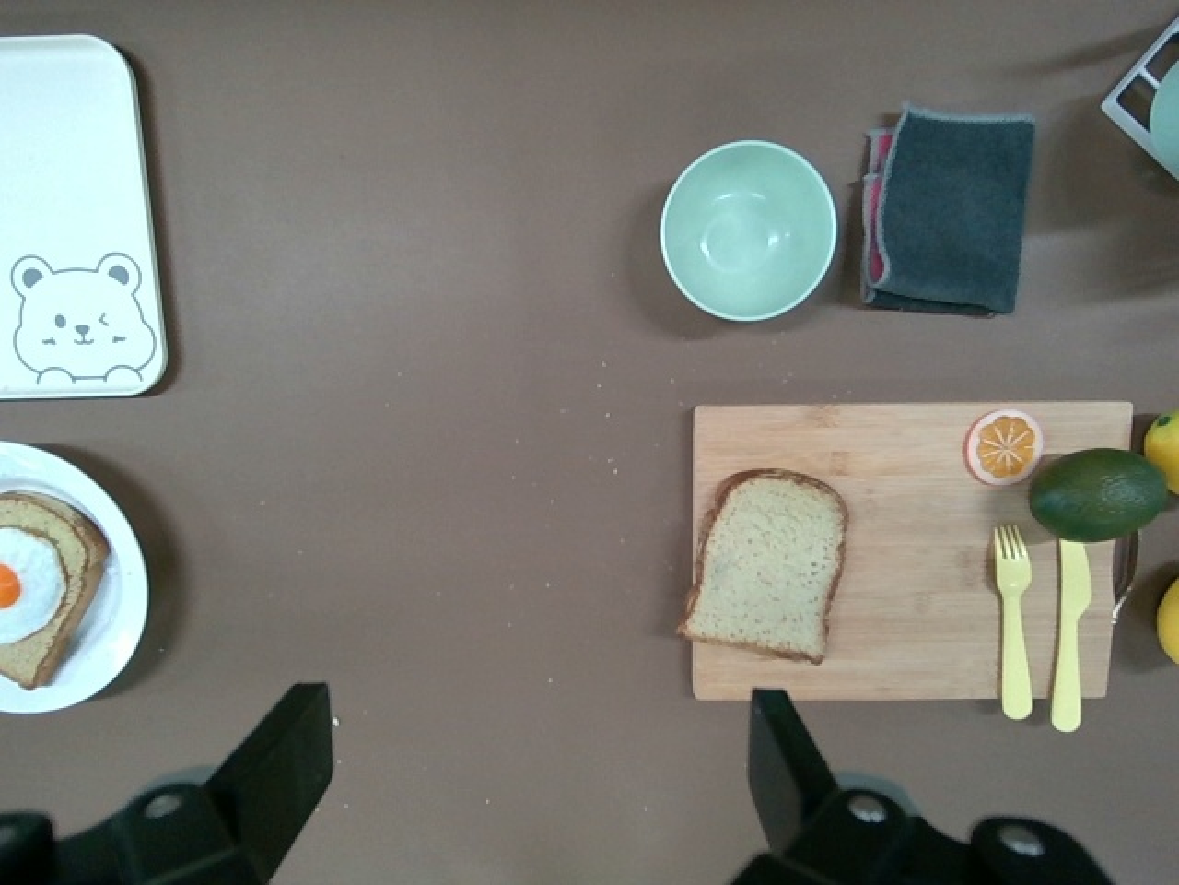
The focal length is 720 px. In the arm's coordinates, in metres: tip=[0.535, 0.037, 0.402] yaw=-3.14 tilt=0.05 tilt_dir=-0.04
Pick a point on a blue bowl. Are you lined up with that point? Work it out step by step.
Blue bowl: at (747, 229)
Going straight down, the gripper lands at: (601, 462)
Gap right in the picture ≈ 0.109 m
Gap up in the picture ≈ 0.174 m
Picture right, in the arm's axes = (cos(yaw), sin(yaw)) = (cos(-3.14), sin(-3.14)) = (-1.000, -0.002)
Picture up, in the arm's axes = (-sin(yaw), cos(yaw)) = (0.002, -1.000)
Move = gap right × picture right + gap up × picture up = 0.109 × (-1.000, -0.002) + 0.174 × (0.002, -1.000) = (-0.109, -0.174) m
New position = tip + move = (0.535, 0.037) + (-0.109, -0.174) = (0.426, -0.137) m
Length of the move = √((-0.109)² + (-0.174)²) = 0.205 m
Lined up (within 0.02 m)? 0.205 ≥ 0.02, so no
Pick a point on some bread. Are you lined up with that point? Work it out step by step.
Bread: at (776, 524)
Going straight down, the gripper lands at: (601, 462)
Gap right in the picture ≈ 0.132 m
Gap up in the picture ≈ -0.043 m
Picture right, in the arm's axes = (cos(yaw), sin(yaw)) = (cos(-3.14), sin(-3.14)) = (-1.000, -0.002)
Picture up, in the arm's axes = (-sin(yaw), cos(yaw)) = (0.002, -1.000)
Move = gap right × picture right + gap up × picture up = 0.132 × (-1.000, -0.002) + (-0.043) × (0.002, -1.000) = (-0.132, 0.043) m
New position = tip + move = (0.535, 0.037) + (-0.132, 0.043) = (0.403, 0.080) m
Length of the move = √((-0.132)² + 0.043²) = 0.139 m
Lined up (within 0.02 m)? 0.139 ≥ 0.02, so no
